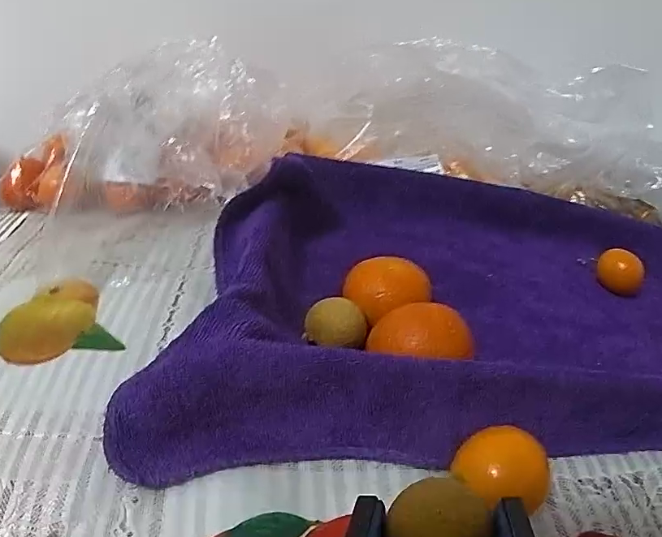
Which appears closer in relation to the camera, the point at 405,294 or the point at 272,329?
the point at 272,329

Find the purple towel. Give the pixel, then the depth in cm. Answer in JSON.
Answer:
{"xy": [529, 389], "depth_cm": 16.3}

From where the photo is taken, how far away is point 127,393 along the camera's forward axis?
0.527ft

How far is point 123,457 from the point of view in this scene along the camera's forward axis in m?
0.153

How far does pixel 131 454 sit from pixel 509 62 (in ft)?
1.275

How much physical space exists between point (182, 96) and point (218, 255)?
0.496 ft

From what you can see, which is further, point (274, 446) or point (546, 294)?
point (546, 294)

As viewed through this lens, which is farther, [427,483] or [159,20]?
[159,20]

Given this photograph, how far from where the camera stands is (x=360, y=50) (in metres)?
0.395

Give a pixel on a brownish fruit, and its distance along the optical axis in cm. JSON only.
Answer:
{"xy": [335, 323], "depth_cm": 20.4}

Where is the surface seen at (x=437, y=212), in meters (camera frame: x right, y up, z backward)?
(0.072, 0.040, -0.342)

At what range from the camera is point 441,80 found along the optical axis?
0.383 metres

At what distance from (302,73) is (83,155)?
7.53 inches

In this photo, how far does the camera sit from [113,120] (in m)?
0.317

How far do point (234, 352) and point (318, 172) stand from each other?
0.198 metres

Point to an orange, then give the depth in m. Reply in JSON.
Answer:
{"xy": [502, 469], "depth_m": 0.139}

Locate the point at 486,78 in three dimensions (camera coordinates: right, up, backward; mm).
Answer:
(118, 164, -382)

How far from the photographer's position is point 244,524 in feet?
0.467

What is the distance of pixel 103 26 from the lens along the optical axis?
0.396 meters

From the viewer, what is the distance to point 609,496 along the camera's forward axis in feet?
0.520
